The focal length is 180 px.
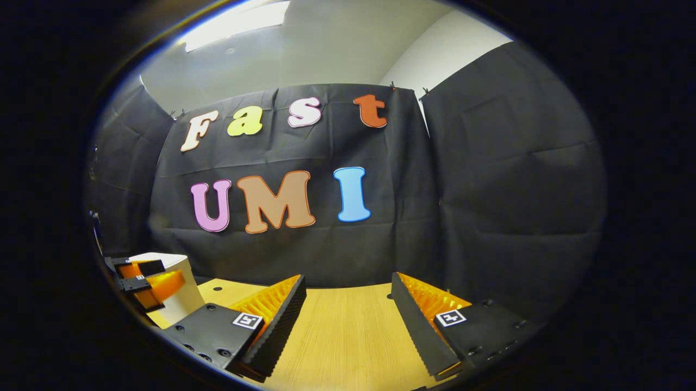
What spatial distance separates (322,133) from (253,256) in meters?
0.824

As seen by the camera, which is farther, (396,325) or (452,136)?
(452,136)

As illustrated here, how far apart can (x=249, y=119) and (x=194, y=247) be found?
37.18 inches

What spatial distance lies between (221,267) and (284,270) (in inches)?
15.72

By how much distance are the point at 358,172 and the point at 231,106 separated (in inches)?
42.74

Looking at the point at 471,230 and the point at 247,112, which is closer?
the point at 471,230

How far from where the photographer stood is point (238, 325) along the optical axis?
2.39 inches

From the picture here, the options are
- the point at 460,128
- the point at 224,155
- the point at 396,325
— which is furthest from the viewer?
the point at 224,155

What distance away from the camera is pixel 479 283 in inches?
23.18

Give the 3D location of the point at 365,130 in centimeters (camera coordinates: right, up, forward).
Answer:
(12.9, 52.2, 89.4)

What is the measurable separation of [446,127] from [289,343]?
1248mm

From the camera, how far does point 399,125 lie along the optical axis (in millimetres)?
883

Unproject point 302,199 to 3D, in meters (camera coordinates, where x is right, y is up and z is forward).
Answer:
(-0.191, 0.073, 0.844)

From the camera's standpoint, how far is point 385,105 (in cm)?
92.9

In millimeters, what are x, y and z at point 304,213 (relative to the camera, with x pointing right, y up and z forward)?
(-181, -4, 839)

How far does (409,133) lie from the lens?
89.0cm

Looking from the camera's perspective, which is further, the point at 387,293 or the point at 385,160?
the point at 385,160

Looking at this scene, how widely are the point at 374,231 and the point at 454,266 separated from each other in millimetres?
480

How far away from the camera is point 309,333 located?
1.355 feet

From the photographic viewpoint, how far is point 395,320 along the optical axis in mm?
457

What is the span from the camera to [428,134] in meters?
0.897

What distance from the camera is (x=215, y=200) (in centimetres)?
80.2

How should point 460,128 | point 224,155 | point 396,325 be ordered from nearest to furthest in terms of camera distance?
point 396,325 < point 460,128 < point 224,155
